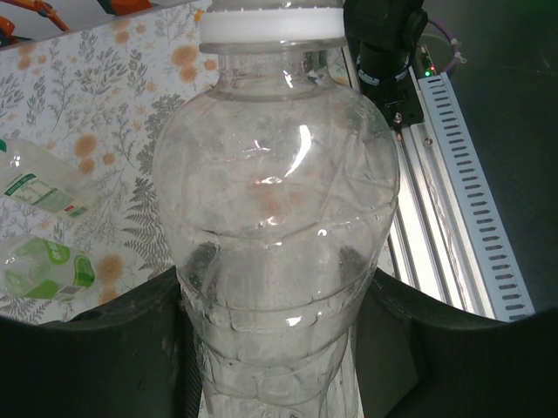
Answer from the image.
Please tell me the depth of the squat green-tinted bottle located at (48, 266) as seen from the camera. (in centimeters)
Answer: 37.6 cm
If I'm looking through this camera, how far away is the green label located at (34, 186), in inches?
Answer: 16.1 in
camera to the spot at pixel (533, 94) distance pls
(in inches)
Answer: 17.5 in
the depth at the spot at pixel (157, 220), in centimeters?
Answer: 48.0 cm
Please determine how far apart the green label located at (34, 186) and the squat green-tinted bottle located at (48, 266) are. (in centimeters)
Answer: 10.4 cm
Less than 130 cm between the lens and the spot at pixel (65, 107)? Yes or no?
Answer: yes
